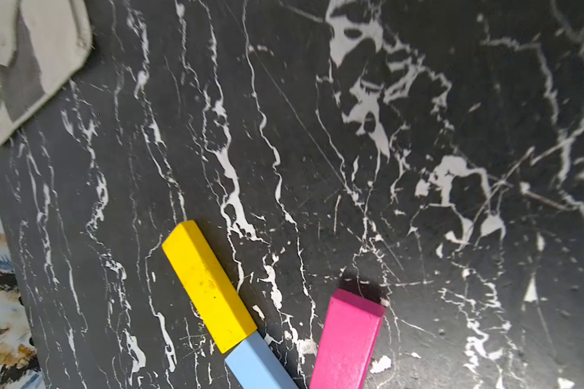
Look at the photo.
### I'm curious how wide the yellow bar at pixel (203,276) is. Measure in centimetres.
3.1 cm

### Who is nearer to the camera, the magenta block or the yellow bar at pixel (203,276)?
the magenta block

### Please, the length of the yellow bar at pixel (203,276)? Measure in centimetres.
8.7 cm

